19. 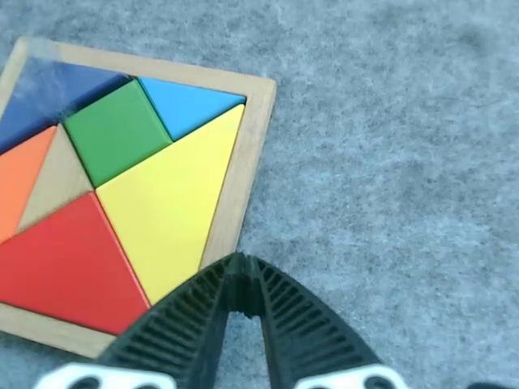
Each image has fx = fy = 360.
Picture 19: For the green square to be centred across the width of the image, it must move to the right.
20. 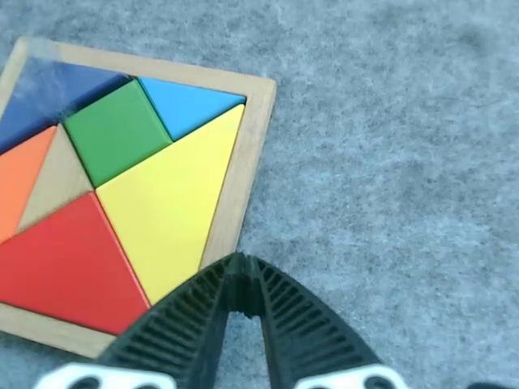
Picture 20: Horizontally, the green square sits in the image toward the left.
